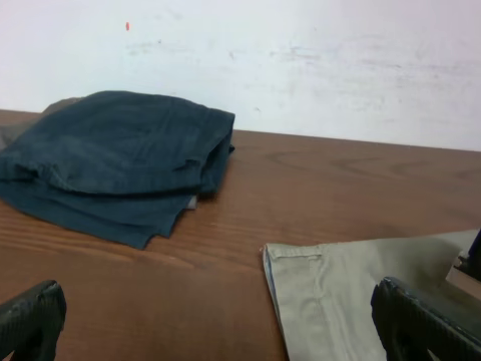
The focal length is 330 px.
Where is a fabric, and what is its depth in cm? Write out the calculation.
Pixel: (109, 165)
Edges: (23, 134), (216, 190)
Apparent span = √((216 − 23)² + (190 − 134)²) = 201 px
Actual span ≈ 25.2 cm
Depth = focal length × actual span ÷ apparent span = 330 × 25.2 ÷ 201 = 41.4 cm
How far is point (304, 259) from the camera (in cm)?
33.6
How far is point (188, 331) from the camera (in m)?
0.263
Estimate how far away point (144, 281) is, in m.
0.303
